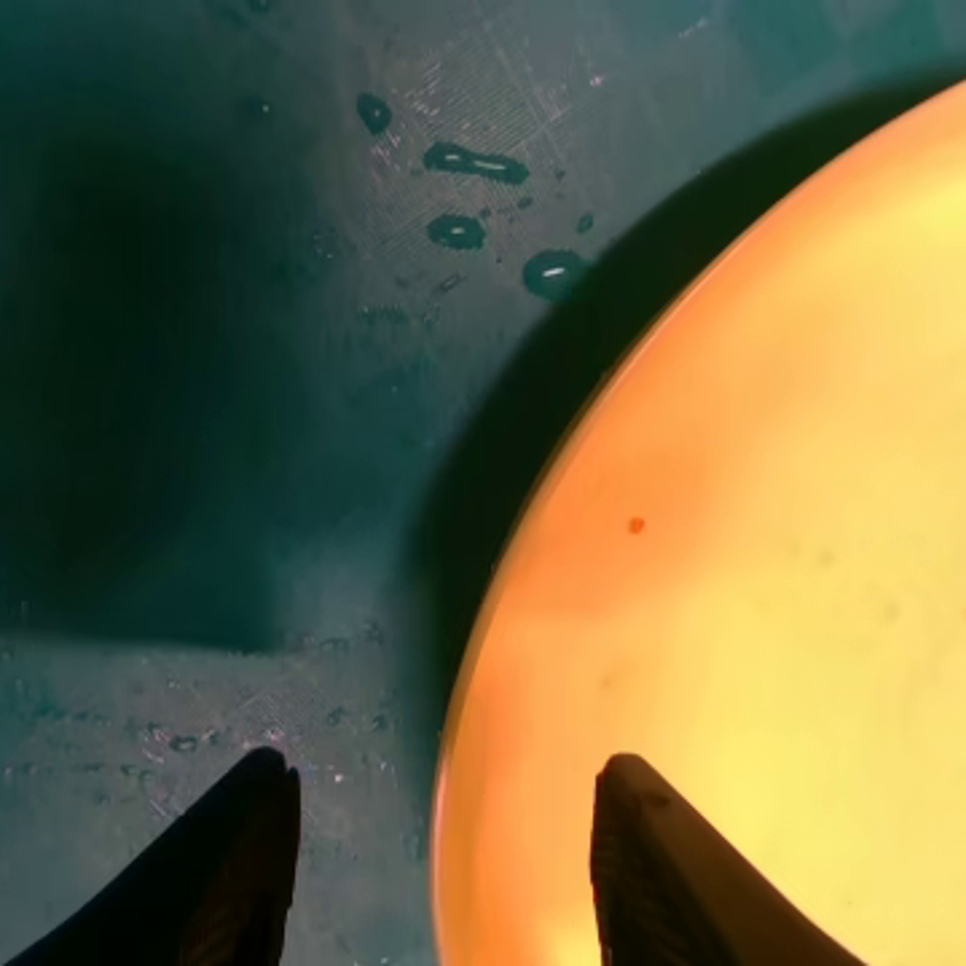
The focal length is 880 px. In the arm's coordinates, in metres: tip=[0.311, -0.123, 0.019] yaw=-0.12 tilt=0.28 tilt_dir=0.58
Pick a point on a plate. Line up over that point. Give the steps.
Plate: at (873, 538)
Spot straight below the gripper: (401, 680)
Gap right in the image ≈ 0.068 m
Gap up in the image ≈ 0.017 m
Image right, in the arm's axes = (cos(yaw), sin(yaw)) = (cos(-0.12), sin(-0.12)) = (0.993, -0.120)
Image up, in the arm's axes = (-sin(yaw), cos(yaw)) = (0.120, 0.993)
Move = gap right × image right + gap up × image up = 0.068 × (0.993, -0.120) + 0.017 × (0.120, 0.993) = (0.070, 0.009) m
Goal = tip + move = (0.311, -0.123) + (0.070, 0.009) = (0.381, -0.114) m
Distance to move = √(0.070² + 0.009²) = 0.071 m
Lined up already (within 0.02 m)? 0.071 ≥ 0.02, so no
